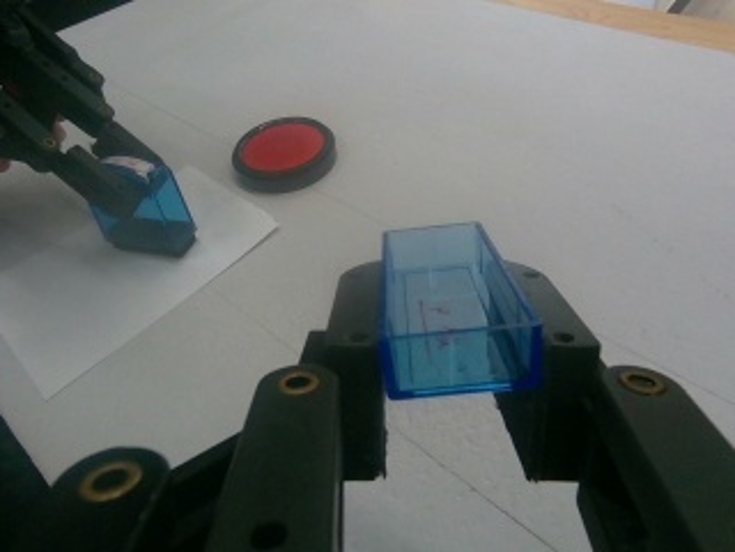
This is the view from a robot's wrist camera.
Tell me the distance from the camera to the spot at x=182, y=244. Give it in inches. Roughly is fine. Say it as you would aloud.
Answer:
Eleven inches
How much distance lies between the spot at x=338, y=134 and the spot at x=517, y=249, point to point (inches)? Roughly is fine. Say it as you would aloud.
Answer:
Six inches
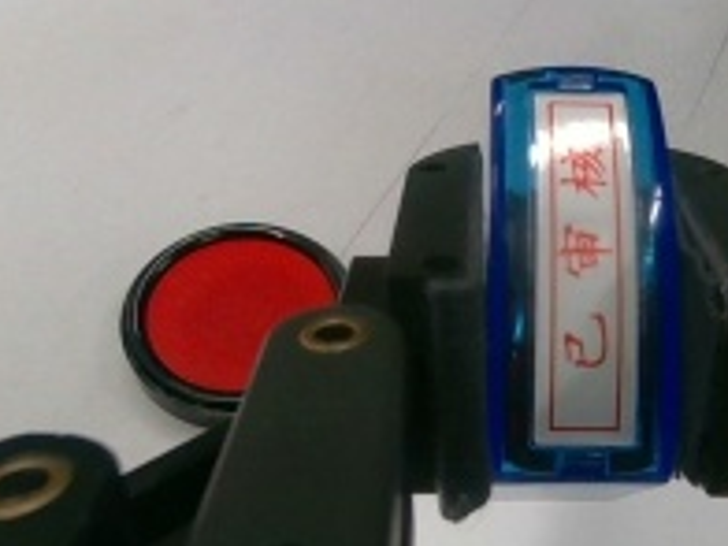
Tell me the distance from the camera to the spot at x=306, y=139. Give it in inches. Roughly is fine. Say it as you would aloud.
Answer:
Twelve inches
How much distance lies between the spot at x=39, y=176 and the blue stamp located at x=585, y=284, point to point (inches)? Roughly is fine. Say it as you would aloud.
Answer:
Ten inches
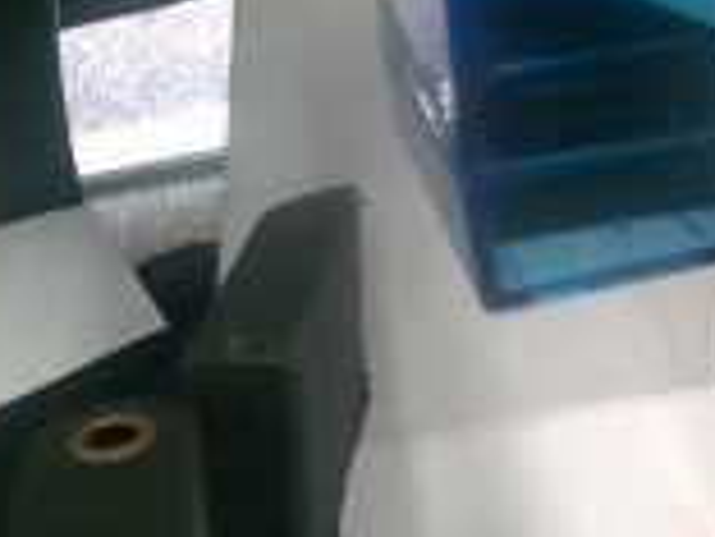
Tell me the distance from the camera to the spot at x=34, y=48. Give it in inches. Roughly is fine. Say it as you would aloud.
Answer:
Sixteen inches
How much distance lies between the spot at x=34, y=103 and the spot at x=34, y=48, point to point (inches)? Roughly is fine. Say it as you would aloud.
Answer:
One inch
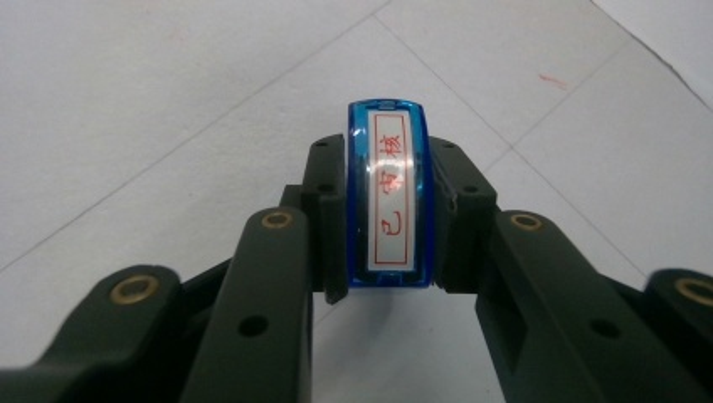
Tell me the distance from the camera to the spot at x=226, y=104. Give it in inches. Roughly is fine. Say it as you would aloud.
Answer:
Six inches
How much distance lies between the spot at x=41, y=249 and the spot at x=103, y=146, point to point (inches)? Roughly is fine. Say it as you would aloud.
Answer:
Two inches
